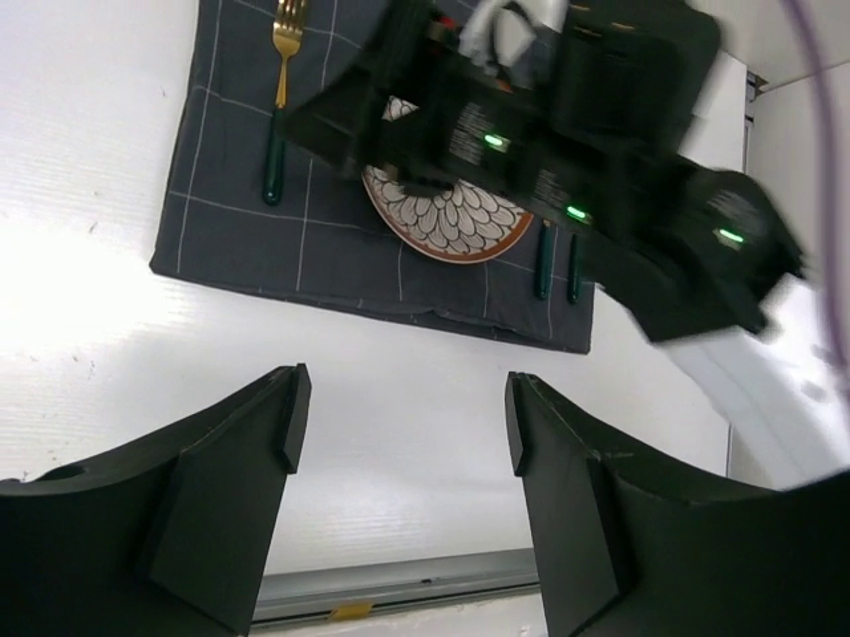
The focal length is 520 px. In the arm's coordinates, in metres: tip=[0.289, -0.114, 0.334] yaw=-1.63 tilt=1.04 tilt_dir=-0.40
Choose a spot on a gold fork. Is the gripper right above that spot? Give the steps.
Gold fork: pixel (290, 19)
Where the gripper would land: (226, 364)
Gap right in the image ≈ 0.040 m
Gap up in the image ≈ 0.303 m
Image right, in the arm's axes = (cos(yaw), sin(yaw)) = (cos(-1.63), sin(-1.63)) = (-0.059, -0.998)
Image up, in the arm's axes = (-sin(yaw), cos(yaw)) = (0.998, -0.059)
Move = gap right * image right + gap up * image up = 0.040 * (-0.059, -0.998) + 0.303 * (0.998, -0.059) = (0.300, -0.058) m
Goal = tip + move = (0.289, -0.114) + (0.300, -0.058) = (0.589, -0.172) m
Length of the move = sqrt(0.300^2 + (-0.058)^2) = 0.306 m
Lined up (within 0.02 m)? 0.306 >= 0.02, so no
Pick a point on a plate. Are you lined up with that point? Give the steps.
Plate: pixel (465, 224)
Where the gripper would land: (226, 364)
Gap right in the image ≈ 0.222 m
Gap up in the image ≈ 0.141 m
Image right, in the arm's axes = (cos(yaw), sin(yaw)) = (cos(-1.63), sin(-1.63)) = (-0.059, -0.998)
Image up, in the arm's axes = (-sin(yaw), cos(yaw)) = (0.998, -0.059)
Move = gap right * image right + gap up * image up = 0.222 * (-0.059, -0.998) + 0.141 * (0.998, -0.059) = (0.128, -0.230) m
Goal = tip + move = (0.289, -0.114) + (0.128, -0.230) = (0.417, -0.344) m
Length of the move = sqrt(0.128^2 + (-0.230)^2) = 0.263 m
Lined up (within 0.02 m)? 0.263 >= 0.02, so no
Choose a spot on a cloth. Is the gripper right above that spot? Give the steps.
Cloth: pixel (320, 248)
Where the gripper would land: (226, 364)
Gap right in the image ≈ 0.073 m
Gap up in the image ≈ 0.102 m
Image right, in the arm's axes = (cos(yaw), sin(yaw)) = (cos(-1.63), sin(-1.63)) = (-0.059, -0.998)
Image up, in the arm's axes = (-sin(yaw), cos(yaw)) = (0.998, -0.059)
Move = gap right * image right + gap up * image up = 0.073 * (-0.059, -0.998) + 0.102 * (0.998, -0.059) = (0.097, -0.079) m
Goal = tip + move = (0.289, -0.114) + (0.097, -0.079) = (0.386, -0.193) m
Length of the move = sqrt(0.097^2 + (-0.079)^2) = 0.125 m
Lined up (within 0.02 m)? 0.125 >= 0.02, so no
